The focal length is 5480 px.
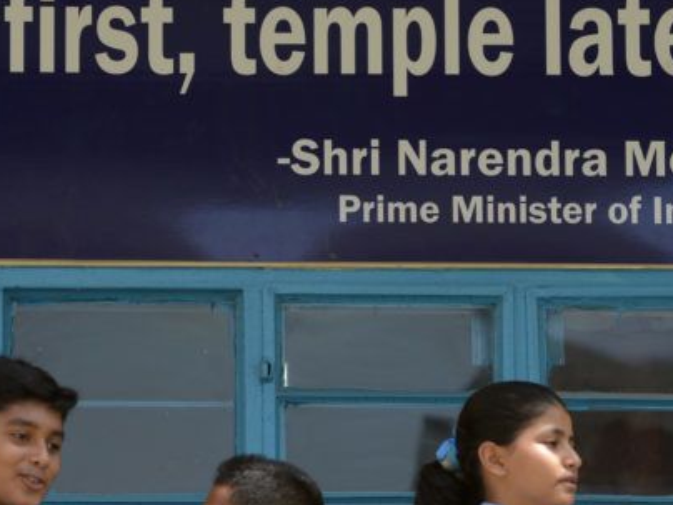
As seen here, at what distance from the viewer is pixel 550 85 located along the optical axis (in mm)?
11779

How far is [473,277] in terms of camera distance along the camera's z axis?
11.6 meters

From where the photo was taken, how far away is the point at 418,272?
456 inches

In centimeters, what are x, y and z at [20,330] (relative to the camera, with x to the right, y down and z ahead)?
(-67, 17, 1162)

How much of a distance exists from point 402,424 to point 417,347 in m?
0.17

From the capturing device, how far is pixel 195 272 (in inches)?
456

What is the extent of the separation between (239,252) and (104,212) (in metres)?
0.30

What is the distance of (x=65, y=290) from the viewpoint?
37.9 feet

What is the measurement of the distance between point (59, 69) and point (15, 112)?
133 millimetres

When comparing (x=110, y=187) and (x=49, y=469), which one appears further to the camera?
(x=110, y=187)

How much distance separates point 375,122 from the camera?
1170 cm

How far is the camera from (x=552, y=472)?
9536 millimetres

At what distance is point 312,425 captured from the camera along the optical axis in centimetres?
1159

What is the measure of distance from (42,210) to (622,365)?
128 centimetres

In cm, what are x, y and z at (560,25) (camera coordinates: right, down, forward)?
(48, -49, 1183)

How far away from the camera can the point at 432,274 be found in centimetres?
1159

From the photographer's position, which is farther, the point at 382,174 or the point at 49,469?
the point at 382,174

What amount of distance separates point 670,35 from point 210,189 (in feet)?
3.45

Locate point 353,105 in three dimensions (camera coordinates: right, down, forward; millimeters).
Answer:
(37, -313, 11720)

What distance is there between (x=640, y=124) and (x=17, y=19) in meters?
1.35
